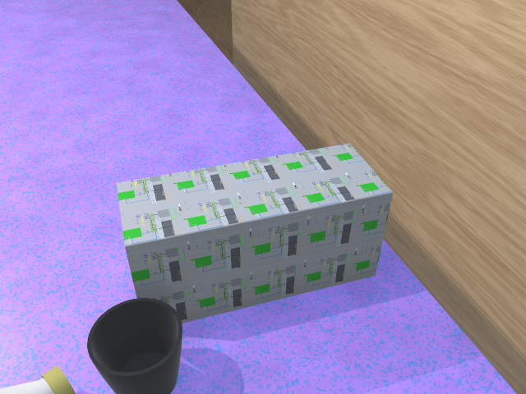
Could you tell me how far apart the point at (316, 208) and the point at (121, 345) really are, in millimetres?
213
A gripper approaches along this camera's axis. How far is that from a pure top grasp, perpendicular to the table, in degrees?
52
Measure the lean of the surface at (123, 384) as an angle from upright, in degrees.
8
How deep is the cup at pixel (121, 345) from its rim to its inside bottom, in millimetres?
60
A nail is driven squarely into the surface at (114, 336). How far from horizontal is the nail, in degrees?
9
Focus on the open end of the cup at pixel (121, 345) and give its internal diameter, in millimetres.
69
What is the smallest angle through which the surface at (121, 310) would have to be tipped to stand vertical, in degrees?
7
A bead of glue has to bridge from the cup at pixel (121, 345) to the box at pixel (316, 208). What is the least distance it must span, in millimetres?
12
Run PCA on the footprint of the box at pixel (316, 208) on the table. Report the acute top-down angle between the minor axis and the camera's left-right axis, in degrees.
72
